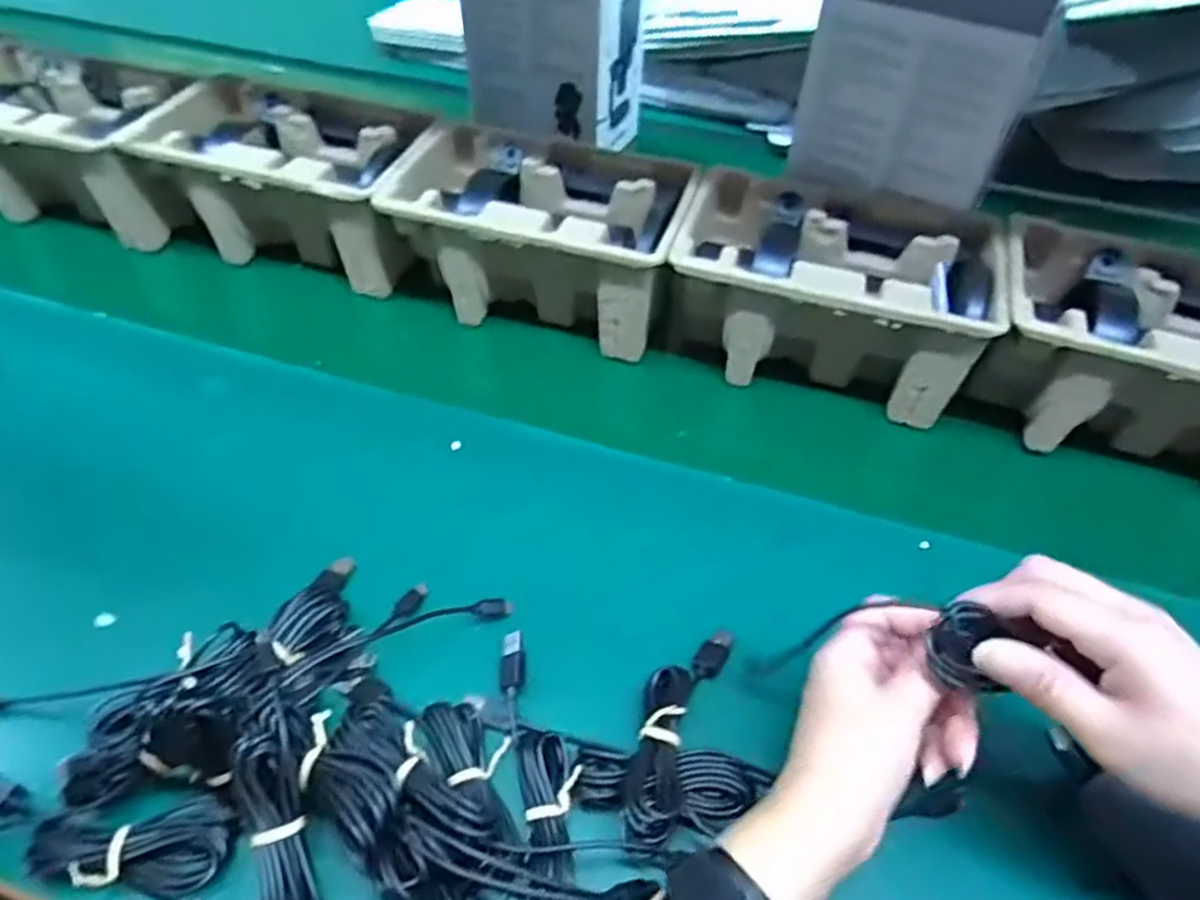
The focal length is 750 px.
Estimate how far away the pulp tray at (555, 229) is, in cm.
61.5
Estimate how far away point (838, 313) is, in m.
0.52
